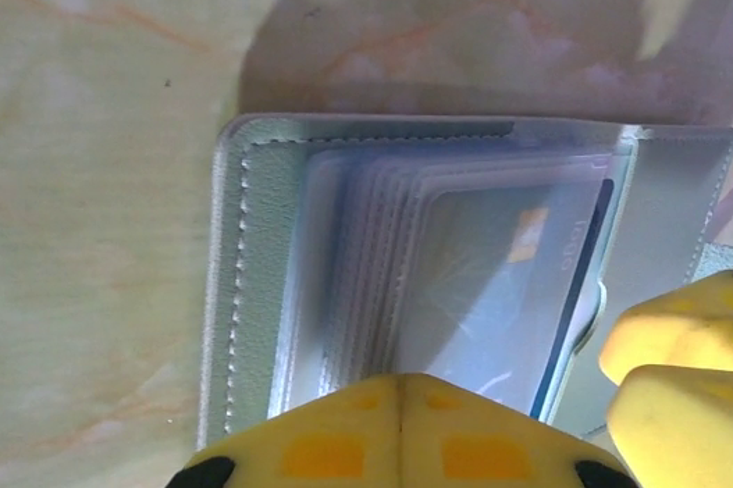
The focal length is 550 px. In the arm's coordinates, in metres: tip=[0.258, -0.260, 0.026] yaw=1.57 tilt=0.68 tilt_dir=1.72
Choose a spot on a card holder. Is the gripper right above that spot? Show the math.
Card holder: pixel (245, 282)
Spot straight below the gripper: (401, 369)
Gap right in the picture ≈ -0.021 m
Gap up in the picture ≈ 0.020 m
Picture right, in the arm's axes = (cos(yaw), sin(yaw)) = (cos(1.57), sin(1.57)) = (0.001, 1.000)
Picture up, in the arm's axes = (-sin(yaw), cos(yaw)) = (-1.000, 0.001)
Move = gap right · picture right + gap up · picture up = -0.021 · (0.001, 1.000) + 0.020 · (-1.000, 0.001) = (-0.020, -0.021) m
Goal = tip + move = (0.258, -0.260) + (-0.020, -0.021) = (0.238, -0.281) m
Length of the move = √((-0.020)² + (-0.021)²) = 0.029 m
Lined up (within 0.02 m)? 0.029 ≥ 0.02, so no
